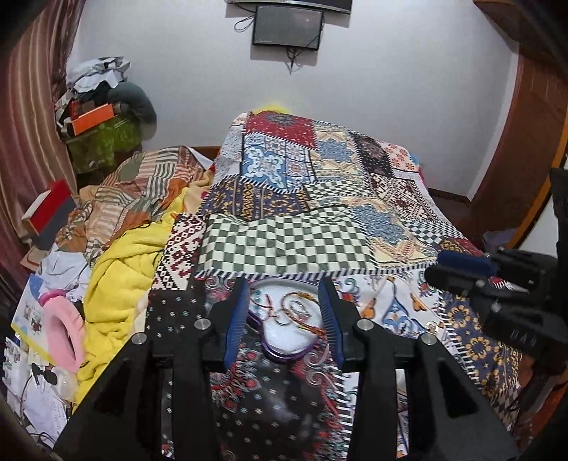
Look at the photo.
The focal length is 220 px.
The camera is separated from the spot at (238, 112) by 130.0 centimeters.
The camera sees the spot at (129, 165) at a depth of 80.0 centimeters.
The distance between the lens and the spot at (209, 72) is 107.7 centimeters.
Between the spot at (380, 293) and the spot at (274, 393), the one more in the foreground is the spot at (274, 393).
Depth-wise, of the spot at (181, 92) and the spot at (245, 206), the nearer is the spot at (245, 206).
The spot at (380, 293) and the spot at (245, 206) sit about 31.8 centimeters from each other.
